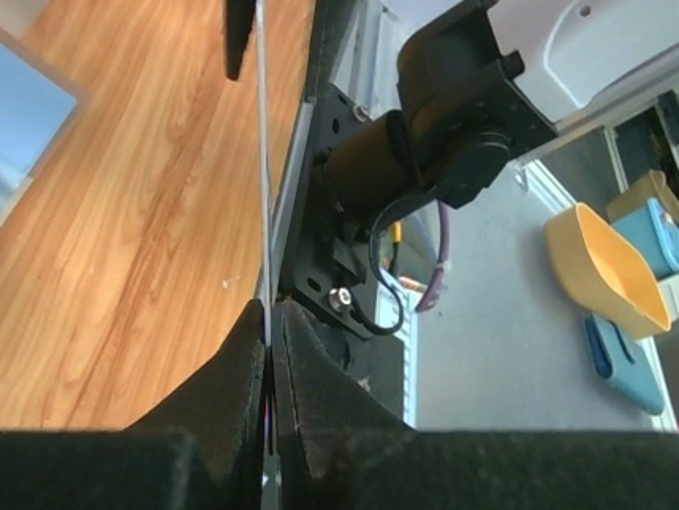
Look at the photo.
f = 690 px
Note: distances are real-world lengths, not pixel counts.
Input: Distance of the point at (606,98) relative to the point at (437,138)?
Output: about 41.9 cm
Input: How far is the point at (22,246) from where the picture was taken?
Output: about 26.7 cm
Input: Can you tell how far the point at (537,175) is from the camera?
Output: about 81.1 cm
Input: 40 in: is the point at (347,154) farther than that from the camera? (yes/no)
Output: no
